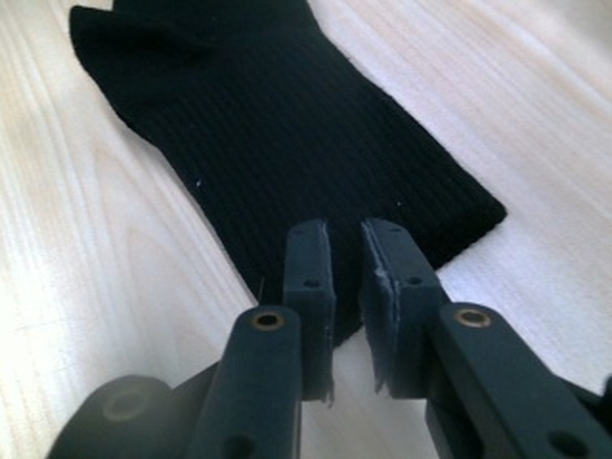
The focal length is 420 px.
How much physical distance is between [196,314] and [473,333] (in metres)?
0.096

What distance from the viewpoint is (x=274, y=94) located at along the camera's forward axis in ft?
0.509

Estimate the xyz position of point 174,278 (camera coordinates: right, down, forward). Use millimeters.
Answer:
(-45, 17, 142)

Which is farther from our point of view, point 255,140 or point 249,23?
point 249,23

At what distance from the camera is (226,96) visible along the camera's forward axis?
6.34 inches

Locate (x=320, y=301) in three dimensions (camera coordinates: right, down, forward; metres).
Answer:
(0.003, 0.013, 0.074)

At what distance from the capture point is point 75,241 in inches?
6.06

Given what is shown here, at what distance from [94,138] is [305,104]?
8.9 centimetres

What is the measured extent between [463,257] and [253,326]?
0.072 metres

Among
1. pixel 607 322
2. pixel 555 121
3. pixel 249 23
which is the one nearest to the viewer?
pixel 607 322

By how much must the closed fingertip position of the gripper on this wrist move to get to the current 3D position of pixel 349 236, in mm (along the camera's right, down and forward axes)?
(3, -4, 6)

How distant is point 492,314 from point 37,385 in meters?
0.144

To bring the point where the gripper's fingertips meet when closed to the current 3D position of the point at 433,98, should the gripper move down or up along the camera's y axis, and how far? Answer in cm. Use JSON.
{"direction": "up", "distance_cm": 5.4}

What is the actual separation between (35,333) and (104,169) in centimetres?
6.5

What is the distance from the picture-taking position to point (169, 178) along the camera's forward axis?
156mm

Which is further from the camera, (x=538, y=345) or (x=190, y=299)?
(x=190, y=299)

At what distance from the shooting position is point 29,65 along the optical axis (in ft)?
0.627

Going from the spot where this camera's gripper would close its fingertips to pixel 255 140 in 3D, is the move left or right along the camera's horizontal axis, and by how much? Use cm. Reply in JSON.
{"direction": "left", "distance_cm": 2.7}

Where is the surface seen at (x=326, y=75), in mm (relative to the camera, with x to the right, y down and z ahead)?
(7, -57, 154)

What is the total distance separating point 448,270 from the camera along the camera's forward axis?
0.385 feet

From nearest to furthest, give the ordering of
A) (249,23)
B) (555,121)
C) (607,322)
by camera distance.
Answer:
(607,322) → (555,121) → (249,23)

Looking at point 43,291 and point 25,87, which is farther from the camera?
point 25,87

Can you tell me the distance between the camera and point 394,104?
0.485 feet

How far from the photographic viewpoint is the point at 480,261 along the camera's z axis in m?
0.124

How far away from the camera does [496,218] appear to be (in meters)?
0.128

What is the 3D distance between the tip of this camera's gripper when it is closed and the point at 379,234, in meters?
0.021

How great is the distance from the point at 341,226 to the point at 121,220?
8.5 centimetres
